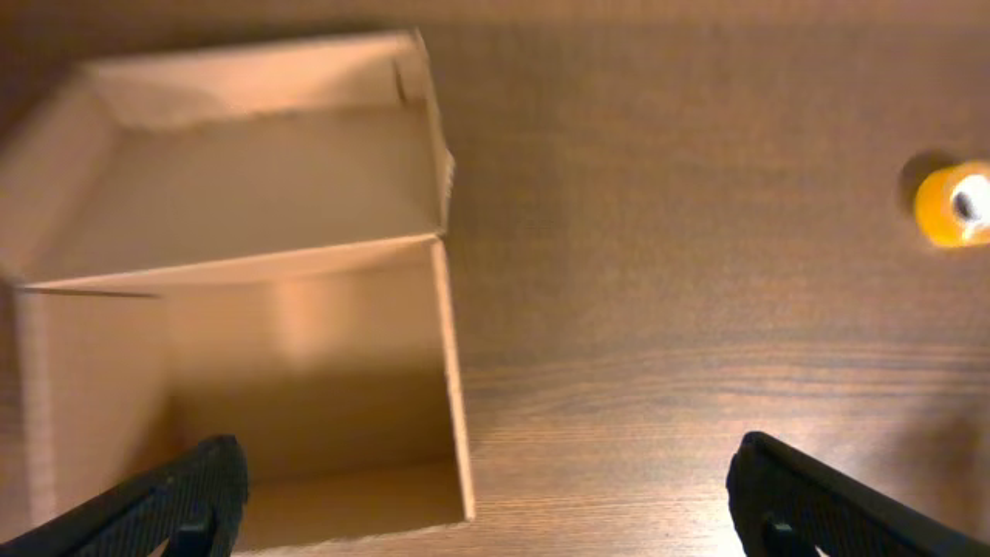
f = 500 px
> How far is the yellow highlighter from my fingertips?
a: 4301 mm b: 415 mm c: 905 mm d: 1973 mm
b
